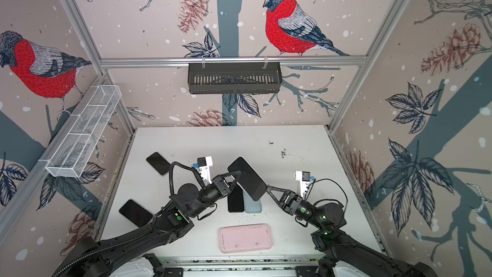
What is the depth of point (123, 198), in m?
0.96
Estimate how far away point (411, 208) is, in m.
0.74
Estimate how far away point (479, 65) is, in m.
0.54
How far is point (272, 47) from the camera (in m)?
0.95
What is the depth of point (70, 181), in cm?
79.2
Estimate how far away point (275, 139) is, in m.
1.20
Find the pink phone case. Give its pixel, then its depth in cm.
(253, 237), 80.8 cm
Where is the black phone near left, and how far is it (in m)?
(134, 208), 0.924 m
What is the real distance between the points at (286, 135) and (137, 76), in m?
0.86
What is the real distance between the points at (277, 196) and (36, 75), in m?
0.87
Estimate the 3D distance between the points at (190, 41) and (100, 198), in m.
0.83
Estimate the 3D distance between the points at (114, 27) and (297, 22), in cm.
76.0
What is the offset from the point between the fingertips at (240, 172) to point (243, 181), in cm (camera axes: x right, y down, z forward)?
1.3, 3.0, 0.5
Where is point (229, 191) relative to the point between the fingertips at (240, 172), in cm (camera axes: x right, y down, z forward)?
-3.6, 5.2, -4.9
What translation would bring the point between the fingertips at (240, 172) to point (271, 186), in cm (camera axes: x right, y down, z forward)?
10.4, 4.8, 0.8
